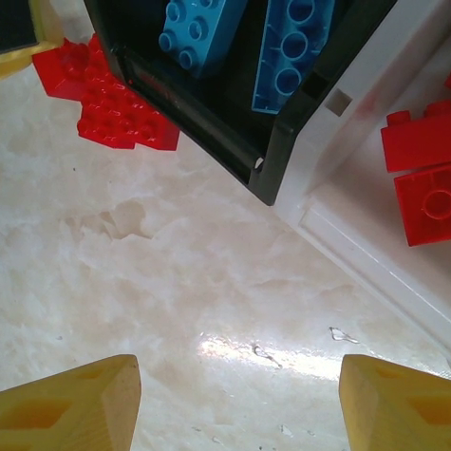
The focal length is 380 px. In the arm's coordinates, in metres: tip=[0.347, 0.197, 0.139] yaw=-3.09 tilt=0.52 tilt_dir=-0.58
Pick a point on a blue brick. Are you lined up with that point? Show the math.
Blue brick: pixel (200, 28)
Where the gripper would land: (334, 262)
Offset right in the picture: about -0.061 m
Offset up in the picture: about 0.120 m
Picture right, in the arm's axes = (cos(yaw), sin(yaw)) = (cos(-3.09), sin(-3.09)) = (-0.999, -0.052)
Picture up, in the arm's axes = (-sin(yaw), cos(yaw)) = (0.052, -0.999)
Move = offset right * picture right + offset up * picture up = -0.061 * (-0.999, -0.052) + 0.120 * (0.052, -0.999) = (0.067, -0.117) m
Goal = tip + move = (0.347, 0.197) + (0.067, -0.117) = (0.414, 0.080) m
Length of the move = sqrt(0.067^2 + (-0.117)^2) = 0.135 m
Lined up (within 0.02 m)? 0.135 >= 0.02, so no
